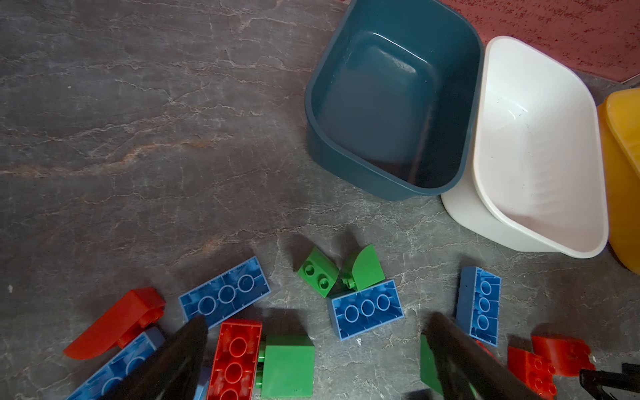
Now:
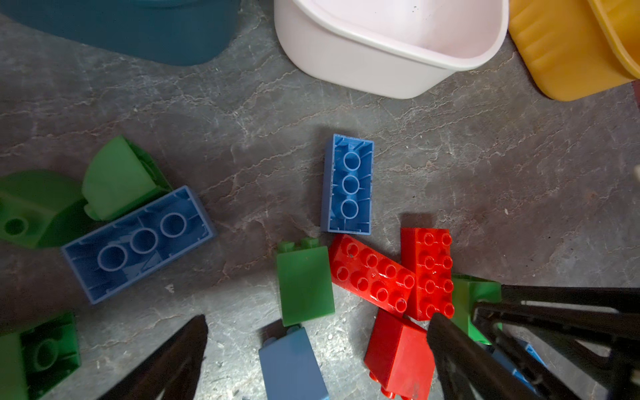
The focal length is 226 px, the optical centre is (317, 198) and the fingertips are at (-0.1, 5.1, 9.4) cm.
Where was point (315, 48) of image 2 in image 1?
[477, 216]
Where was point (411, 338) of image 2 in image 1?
out of view
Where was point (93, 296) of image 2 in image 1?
[341, 336]
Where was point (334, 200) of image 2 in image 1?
[474, 313]
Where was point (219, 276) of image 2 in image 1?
[387, 343]
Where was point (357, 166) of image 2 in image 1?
[489, 292]
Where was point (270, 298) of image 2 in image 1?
[416, 371]
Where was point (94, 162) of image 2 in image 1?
[359, 255]
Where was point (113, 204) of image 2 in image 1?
[363, 283]
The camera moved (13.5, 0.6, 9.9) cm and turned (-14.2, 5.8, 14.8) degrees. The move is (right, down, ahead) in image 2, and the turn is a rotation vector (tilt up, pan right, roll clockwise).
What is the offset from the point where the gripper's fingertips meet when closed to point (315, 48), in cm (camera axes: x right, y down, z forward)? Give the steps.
Same point in image 1: (477, 216)
Lens distortion: small
Without the rotation = (477, 216) rotated by (14.2, -5.8, -14.8) degrees = (442, 123)
Shift in x = 442 - 315 = 127 px
Pixels from centre = 442 - 317 = 125 px
Depth = (focal length · move right - pixels from centre · move ahead) / shift = (226 · 13.5 - 125 · 9.9) / 127 = (3051 - 1237.5) / 127 = 1813.5 / 127 = 14.3 cm
Right of the camera ≈ -0.2 cm
Down from the camera ≈ -8.9 cm
Offset = (right, down, depth) - fingertips = (-0.2, -8.9, 14.3) - (-0.1, 5.1, 9.4) = (-0.1, -14.0, 4.9) cm
Between the fingers? no
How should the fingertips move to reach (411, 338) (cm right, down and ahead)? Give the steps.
Same point in image 1: out of view, so can't triangulate
Estimated depth ≈ 14.9 cm
Right of the camera ≈ 6.2 cm
Down from the camera ≈ 8.7 cm
Offset = (right, down, depth) - fingertips = (6.2, 8.7, 14.9) - (-0.1, 5.1, 9.4) = (6.3, 3.6, 5.5) cm
Between the fingers? no
